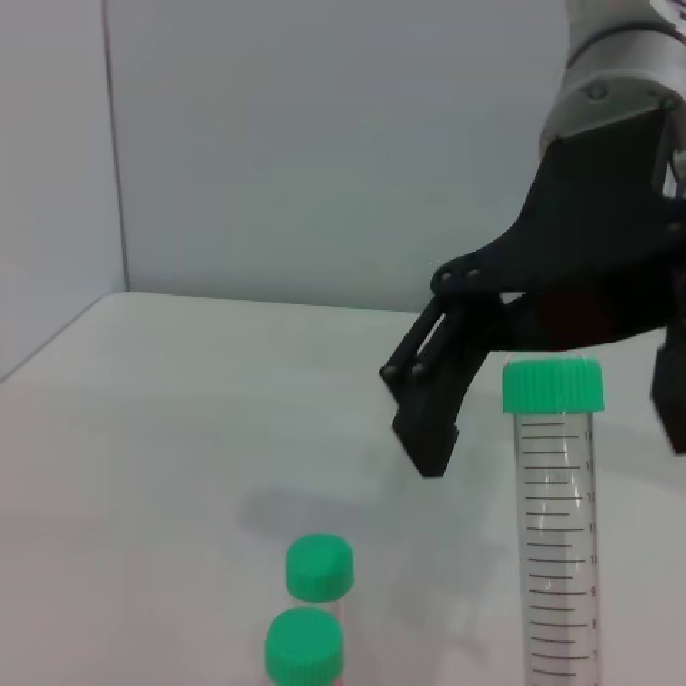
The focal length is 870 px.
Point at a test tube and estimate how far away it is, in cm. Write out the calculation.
Position in the image: (306, 635)
Edges: (265, 646), (342, 646)
Apparent span = 342 - 265 = 77 px
Physical span: about 2.0 cm
Distance from the camera = focal length * physical span / apparent span = 870 * 2.0 / 77 = 22.6 cm
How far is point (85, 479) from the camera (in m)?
0.501
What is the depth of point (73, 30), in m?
0.641
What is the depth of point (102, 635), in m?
0.390
